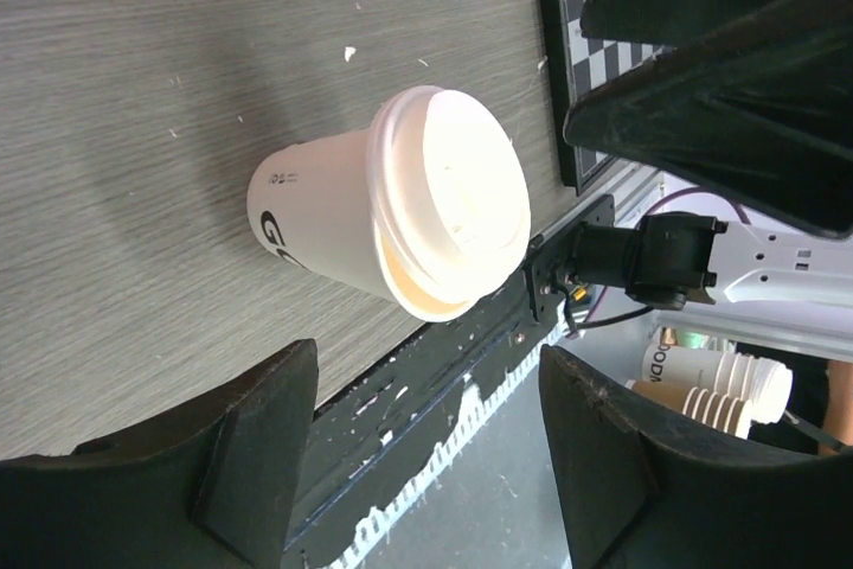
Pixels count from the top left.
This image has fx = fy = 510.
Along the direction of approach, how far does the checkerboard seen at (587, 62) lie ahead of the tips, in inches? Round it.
15

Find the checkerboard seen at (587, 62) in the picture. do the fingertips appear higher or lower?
lower

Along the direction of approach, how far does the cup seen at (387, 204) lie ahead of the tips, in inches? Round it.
2

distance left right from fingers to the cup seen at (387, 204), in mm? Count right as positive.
-14

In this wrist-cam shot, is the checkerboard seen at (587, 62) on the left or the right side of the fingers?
right

